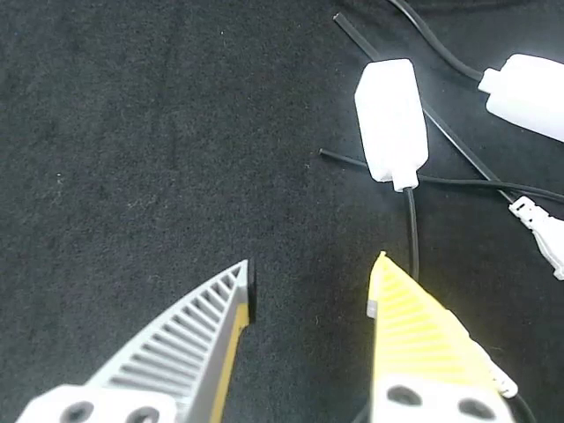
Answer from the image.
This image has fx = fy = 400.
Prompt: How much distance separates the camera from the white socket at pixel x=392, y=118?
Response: roughly 6.8 inches

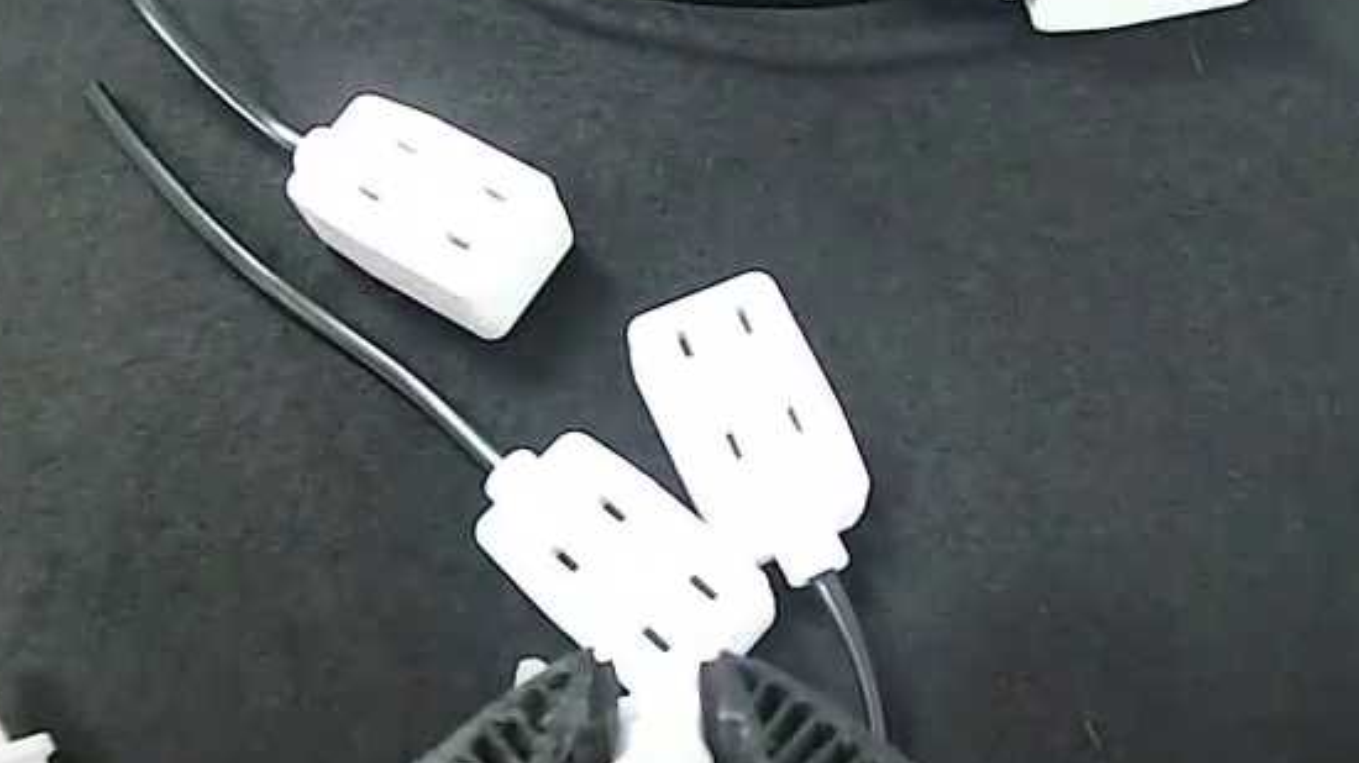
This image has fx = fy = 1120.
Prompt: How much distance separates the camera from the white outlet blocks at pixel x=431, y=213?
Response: roughly 8.1 inches

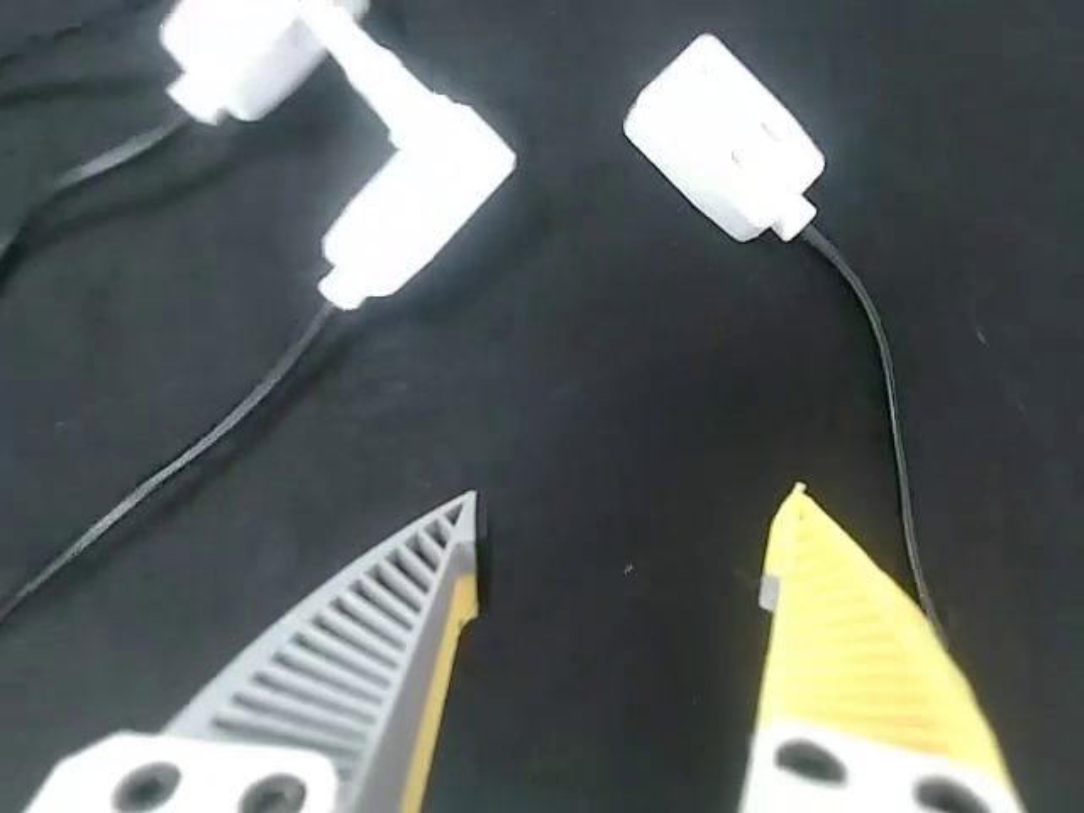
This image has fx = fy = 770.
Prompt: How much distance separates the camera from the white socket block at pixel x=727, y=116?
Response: roughly 8.2 inches

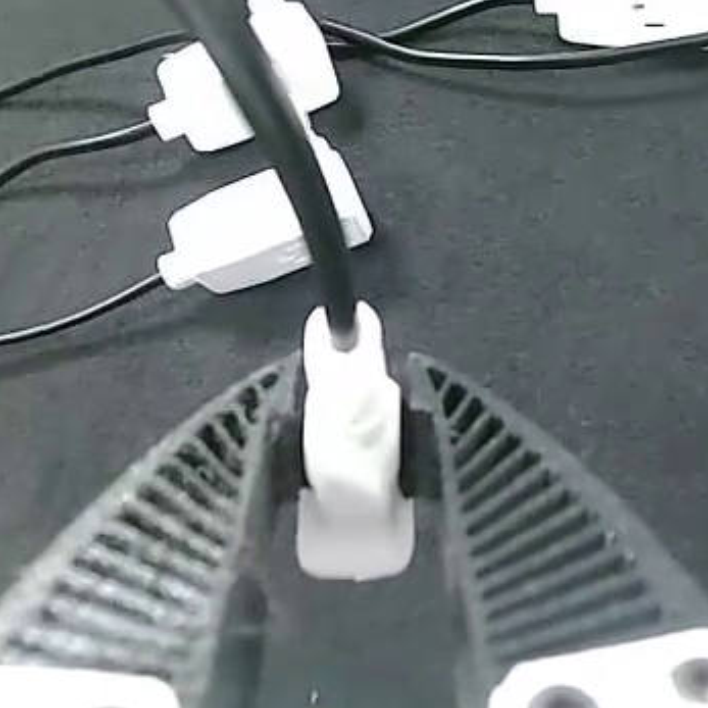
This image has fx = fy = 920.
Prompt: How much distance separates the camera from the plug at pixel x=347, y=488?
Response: roughly 4.8 inches

